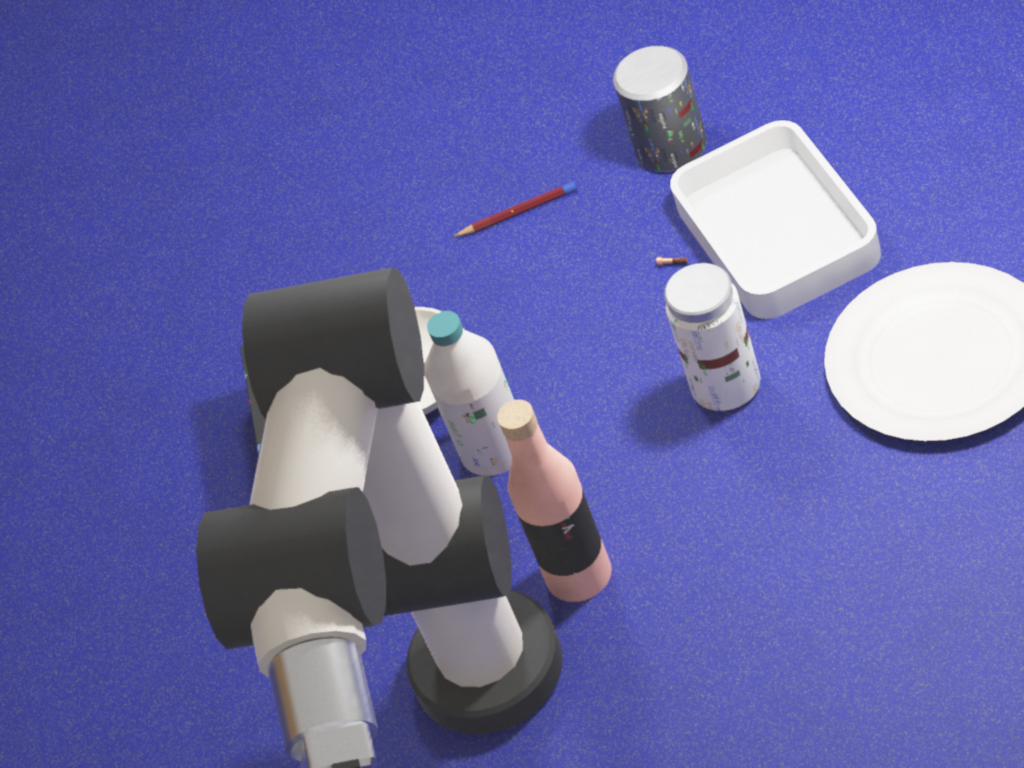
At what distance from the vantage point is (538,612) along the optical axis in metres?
2.23

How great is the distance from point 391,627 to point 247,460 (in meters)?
0.27

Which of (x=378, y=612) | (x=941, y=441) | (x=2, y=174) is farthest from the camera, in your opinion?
(x=2, y=174)

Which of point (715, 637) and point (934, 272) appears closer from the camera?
point (715, 637)

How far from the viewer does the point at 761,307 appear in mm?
2413

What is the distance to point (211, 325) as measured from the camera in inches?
102.46

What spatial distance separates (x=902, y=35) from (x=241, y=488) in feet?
2.67

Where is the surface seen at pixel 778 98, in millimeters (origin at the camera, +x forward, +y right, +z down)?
(2606, 269, -289)

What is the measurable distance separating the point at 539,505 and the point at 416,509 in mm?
187

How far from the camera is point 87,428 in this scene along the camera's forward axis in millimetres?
2555

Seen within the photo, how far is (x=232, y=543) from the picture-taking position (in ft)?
5.95

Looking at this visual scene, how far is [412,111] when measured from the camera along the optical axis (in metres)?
2.73

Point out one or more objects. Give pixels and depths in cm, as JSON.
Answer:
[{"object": "jar", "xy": [712, 337], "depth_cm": 228.2}, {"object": "bottle", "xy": [468, 393], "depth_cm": 229.8}]

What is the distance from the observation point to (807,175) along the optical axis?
252.4 cm

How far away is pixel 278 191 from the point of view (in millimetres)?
2703

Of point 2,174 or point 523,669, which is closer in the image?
point 523,669

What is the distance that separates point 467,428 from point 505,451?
0.05 m

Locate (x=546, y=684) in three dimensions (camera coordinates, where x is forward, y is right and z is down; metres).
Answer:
(2.200, 0.029, 0.257)
